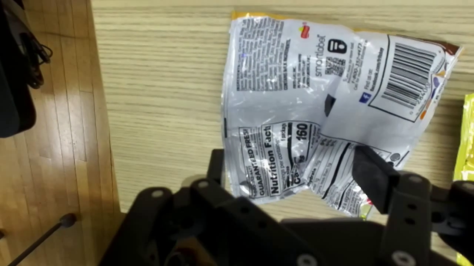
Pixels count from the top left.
**Is the width of the silvery packet located at (281, 105) above 6 cm?**
yep

**Can you tell how far the pale desk located at (159, 92) is from the camera? Reply in plain English.**
Close to 19.7 cm.

